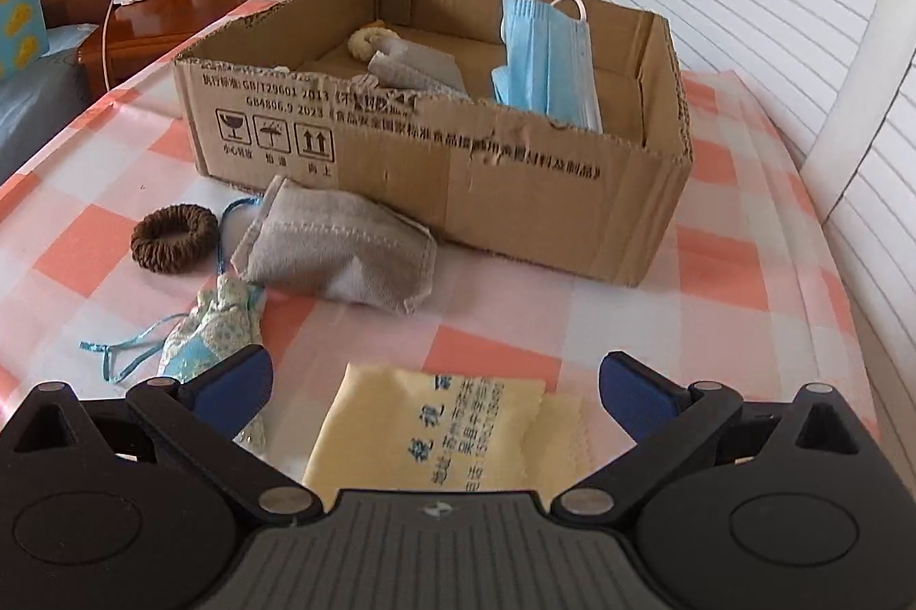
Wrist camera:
(1) Determine whether the grey pouch at <335, 245> is narrower than 110 mm.
A. Yes
B. No
Solution: A
(2) What distance separates the grey pouch at <335, 245> from the camera?
A. 101 mm
B. 216 mm
Solution: B
(3) Please tell me how long the grey pouch at <335, 245> is.
A. 60 mm
B. 131 mm
C. 89 mm
D. 41 mm
Solution: C
(4) For this image, determine the depth of the yellow cloth at <403, 430>.
A. 347 mm
B. 177 mm
C. 90 mm
Solution: B
